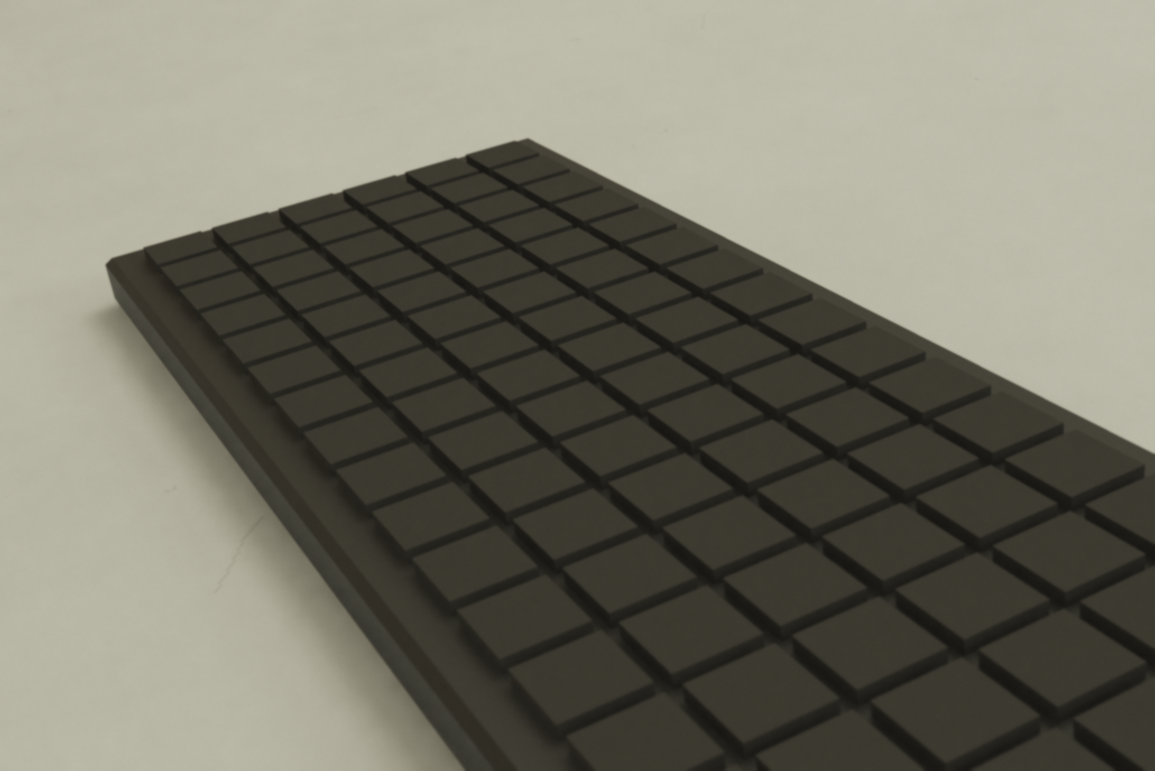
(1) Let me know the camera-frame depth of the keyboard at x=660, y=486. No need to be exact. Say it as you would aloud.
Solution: twenty-eight centimetres
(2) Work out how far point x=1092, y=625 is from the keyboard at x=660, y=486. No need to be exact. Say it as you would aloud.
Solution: eight centimetres
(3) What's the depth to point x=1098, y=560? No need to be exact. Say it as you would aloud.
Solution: twenty-four centimetres
